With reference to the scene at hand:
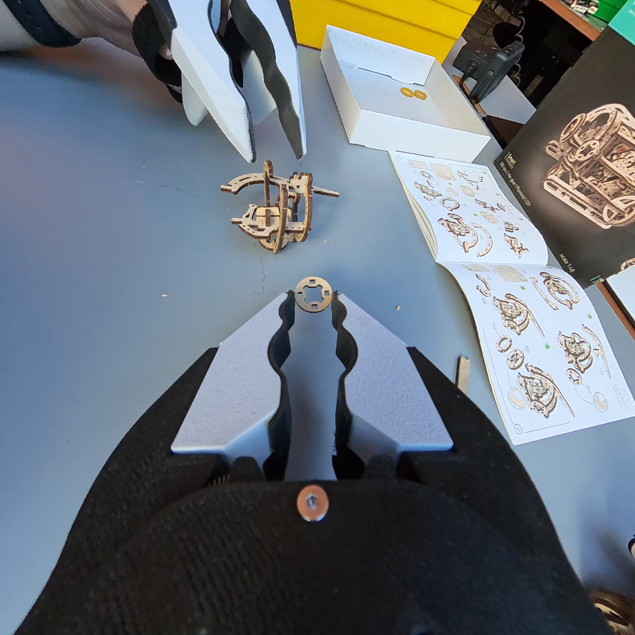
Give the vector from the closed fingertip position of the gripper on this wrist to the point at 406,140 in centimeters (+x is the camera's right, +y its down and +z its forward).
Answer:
(10.0, -18.2, 14.1)

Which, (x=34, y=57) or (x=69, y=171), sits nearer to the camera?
(x=69, y=171)

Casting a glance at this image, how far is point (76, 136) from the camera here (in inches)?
7.78

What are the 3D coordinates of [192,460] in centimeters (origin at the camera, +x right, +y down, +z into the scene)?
(-2.9, 3.3, 6.1)

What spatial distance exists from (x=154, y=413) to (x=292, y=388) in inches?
3.59

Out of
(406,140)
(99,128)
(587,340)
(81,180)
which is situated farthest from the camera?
(406,140)

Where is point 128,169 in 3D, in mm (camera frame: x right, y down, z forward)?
(-139, -109, 197)

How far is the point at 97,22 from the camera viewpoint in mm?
194

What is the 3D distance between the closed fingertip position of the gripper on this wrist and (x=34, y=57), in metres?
0.32

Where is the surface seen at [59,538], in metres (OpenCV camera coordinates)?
(-0.103, 0.088, 0.106)

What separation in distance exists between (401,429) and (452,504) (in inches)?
0.75

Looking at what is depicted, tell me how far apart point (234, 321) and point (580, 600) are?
0.526 feet

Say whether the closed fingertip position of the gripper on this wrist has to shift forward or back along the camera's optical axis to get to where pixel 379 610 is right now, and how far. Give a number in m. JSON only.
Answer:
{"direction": "back", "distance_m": 0.115}

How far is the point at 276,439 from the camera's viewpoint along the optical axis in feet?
0.24

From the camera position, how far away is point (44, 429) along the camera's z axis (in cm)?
11.9

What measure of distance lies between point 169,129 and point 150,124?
0.01m

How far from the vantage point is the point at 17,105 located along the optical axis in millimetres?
197

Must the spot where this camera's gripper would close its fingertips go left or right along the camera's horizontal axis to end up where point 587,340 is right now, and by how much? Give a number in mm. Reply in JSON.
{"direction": "right", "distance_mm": 234}

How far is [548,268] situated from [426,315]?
163mm

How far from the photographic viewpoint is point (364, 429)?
0.07 meters

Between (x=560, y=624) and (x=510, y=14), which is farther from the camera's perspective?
(x=510, y=14)

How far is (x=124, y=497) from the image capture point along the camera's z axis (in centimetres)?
5.4

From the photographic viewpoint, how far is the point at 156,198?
0.19 m

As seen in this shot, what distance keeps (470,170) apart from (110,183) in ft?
1.21

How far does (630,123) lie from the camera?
22.8cm

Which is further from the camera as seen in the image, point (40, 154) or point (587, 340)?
point (587, 340)

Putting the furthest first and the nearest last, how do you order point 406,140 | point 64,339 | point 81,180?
point 406,140 → point 81,180 → point 64,339
